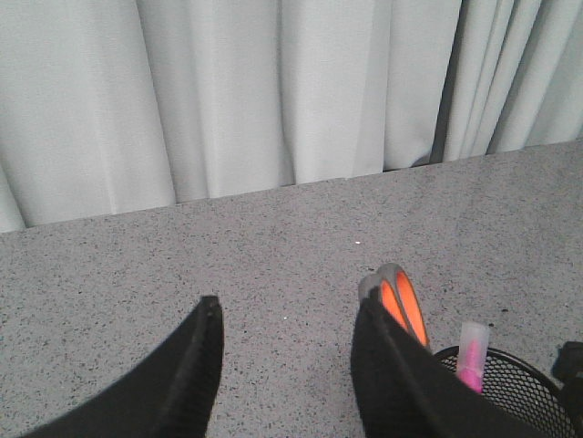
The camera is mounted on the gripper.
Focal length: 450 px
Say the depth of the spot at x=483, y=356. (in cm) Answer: 25.6cm
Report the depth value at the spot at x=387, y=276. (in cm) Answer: 22.7cm
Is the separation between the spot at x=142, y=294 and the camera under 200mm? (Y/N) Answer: N
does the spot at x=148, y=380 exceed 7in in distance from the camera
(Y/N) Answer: N
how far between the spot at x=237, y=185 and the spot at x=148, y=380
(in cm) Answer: 47.4cm
